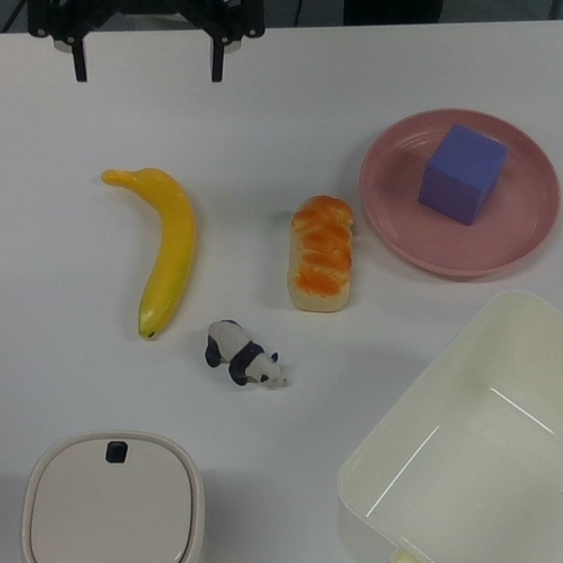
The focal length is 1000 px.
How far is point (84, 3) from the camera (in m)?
0.625
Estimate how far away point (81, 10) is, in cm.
62.6
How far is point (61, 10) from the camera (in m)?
0.641
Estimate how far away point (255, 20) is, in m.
0.642
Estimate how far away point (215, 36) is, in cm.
65.3
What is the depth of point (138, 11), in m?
0.629
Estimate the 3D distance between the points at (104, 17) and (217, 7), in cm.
7.9
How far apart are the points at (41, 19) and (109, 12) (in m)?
0.044
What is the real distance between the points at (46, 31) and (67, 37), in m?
0.014
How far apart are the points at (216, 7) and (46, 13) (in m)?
0.111
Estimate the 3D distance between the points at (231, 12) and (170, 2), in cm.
5.5
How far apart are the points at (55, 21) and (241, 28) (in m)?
0.119
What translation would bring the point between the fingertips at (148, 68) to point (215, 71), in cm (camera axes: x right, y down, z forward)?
4.7, 0.4, -0.9
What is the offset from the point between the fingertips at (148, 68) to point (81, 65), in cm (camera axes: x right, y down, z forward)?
-4.2, 0.6, -2.4
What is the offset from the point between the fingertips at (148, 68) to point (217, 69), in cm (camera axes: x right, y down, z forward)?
4.9, 0.4, -0.8
